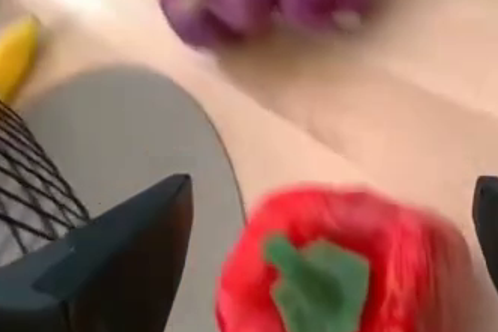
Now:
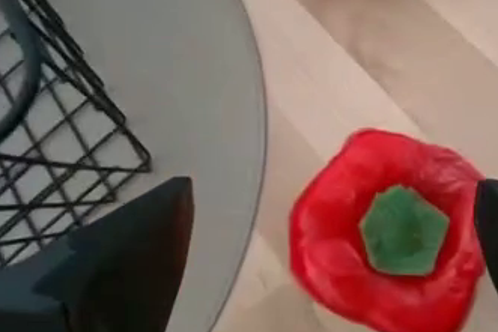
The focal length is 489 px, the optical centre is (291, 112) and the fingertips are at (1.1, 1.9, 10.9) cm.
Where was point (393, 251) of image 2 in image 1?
[313, 317]
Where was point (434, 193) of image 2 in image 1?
[349, 236]
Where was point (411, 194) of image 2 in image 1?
[325, 246]
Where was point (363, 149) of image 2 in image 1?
[269, 214]
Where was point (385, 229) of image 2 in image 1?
[303, 294]
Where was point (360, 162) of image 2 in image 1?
[267, 228]
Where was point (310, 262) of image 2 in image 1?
out of view
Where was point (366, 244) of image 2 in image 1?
[284, 317]
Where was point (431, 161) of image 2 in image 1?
[342, 203]
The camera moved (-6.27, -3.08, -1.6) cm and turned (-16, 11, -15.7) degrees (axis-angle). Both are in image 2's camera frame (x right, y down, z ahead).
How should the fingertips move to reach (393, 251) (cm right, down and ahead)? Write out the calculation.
Match in image 1: (313, 317)
Lens distortion: small
With the camera's turn undone = (313, 317) rotated by (16, -11, 15.7) degrees = (185, 159)
Parallax in x = 185 - 393 = -208 px
Pixels from centre = 185 - 291 = -106 px
Depth = (focal length × move right - pixels from centre × move ahead) / parallax = (489 × (-6.27) - (-106) × (-1.6)) / (-208) = (-3066.03 - 169.6) / (-208) = -3235.63 / (-208) = 15.6 cm
Right of the camera = (x - centre x) × depth / focal length = (393 - 291) × 15.6 / 489 = 3.3 cm
Down from the camera = (y - centre y) × depth / focal length = (251 - 112) × 15.6 / 489 = 4.4 cm
From the fingertips = (right, down, depth) - fingertips = (3.3, 4.4, 15.6) - (1.1, 1.9, 10.9) = (2.2, 2.5, 4.7) cm
Between the fingers? no
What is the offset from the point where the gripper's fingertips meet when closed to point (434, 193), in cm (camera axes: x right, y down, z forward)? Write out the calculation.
Match in image 1: (349, 236)
Lens distortion: small
With the camera's turn undone = (349, 236) rotated by (16, -11, 15.7) degrees = (239, 96)
Parallax in x = 239 - 434 = -195 px
Pixels from centre = 239 - 291 = -52 px
Depth = (focal length × move right - pixels from centre × move ahead) / parallax = (489 × (-6.27) - (-52) × (-1.6)) / (-195) = (-3066.03 - 83.2) / (-195) = -3149.23 / (-195) = 16.1 cm
Right of the camera = (x - centre x) × depth / focal length = (434 - 291) × 16.1 / 489 = 4.7 cm
Down from the camera = (y - centre y) × depth / focal length = (193 - 112) × 16.1 / 489 = 2.7 cm
From the fingertips = (right, down, depth) - fingertips = (4.7, 2.7, 16.1) - (1.1, 1.9, 10.9) = (3.6, 0.8, 5.2) cm
Between the fingers? no
